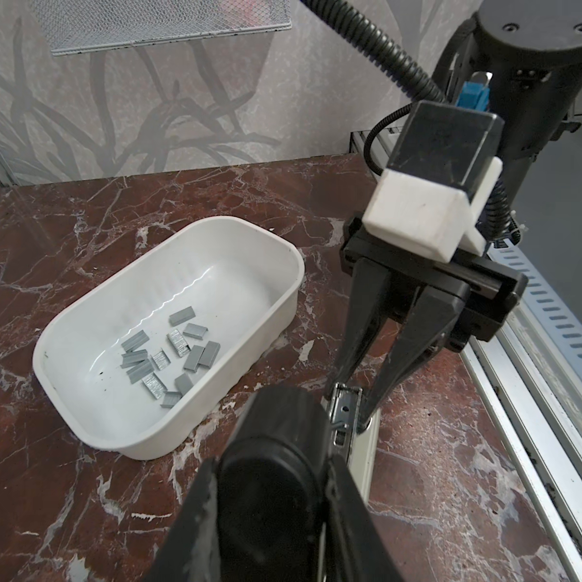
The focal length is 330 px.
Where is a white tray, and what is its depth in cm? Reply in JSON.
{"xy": [222, 267], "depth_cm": 41.9}
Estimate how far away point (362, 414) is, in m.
0.177
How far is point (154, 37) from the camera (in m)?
0.456
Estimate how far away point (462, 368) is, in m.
0.315
